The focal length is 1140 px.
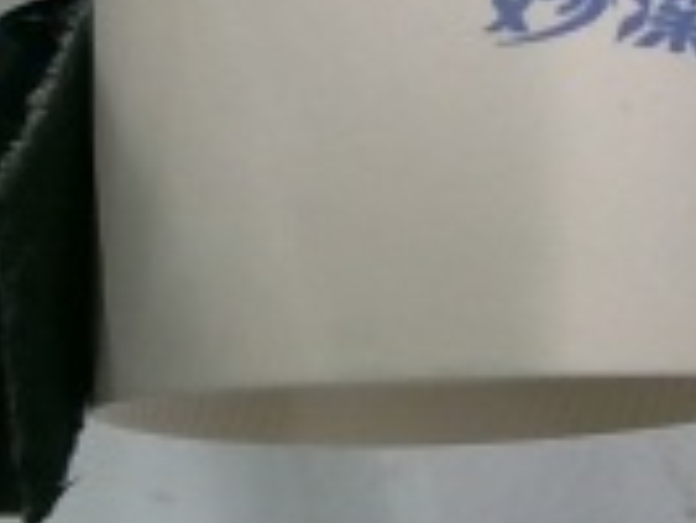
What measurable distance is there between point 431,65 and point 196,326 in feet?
0.080

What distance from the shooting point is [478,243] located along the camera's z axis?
74 millimetres

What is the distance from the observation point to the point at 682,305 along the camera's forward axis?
0.250 feet

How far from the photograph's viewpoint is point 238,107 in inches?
3.06

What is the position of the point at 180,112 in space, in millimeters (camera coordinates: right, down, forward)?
(-12, -11, 81)

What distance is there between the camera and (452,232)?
74 millimetres

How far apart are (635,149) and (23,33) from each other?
5.2 cm

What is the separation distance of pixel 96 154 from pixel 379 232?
0.028m

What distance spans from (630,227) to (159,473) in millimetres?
160

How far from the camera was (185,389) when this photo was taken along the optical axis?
81mm

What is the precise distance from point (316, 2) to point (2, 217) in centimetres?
2.5

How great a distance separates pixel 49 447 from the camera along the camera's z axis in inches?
3.40

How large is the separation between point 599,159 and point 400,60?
0.015 metres

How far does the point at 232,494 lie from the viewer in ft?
0.712

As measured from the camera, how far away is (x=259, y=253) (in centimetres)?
7.7

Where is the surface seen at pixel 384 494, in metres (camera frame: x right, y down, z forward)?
(0.007, 0.043, 0.217)

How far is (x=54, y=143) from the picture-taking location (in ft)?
0.279

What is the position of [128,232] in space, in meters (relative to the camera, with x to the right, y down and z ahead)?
(-0.016, -0.002, 0.086)
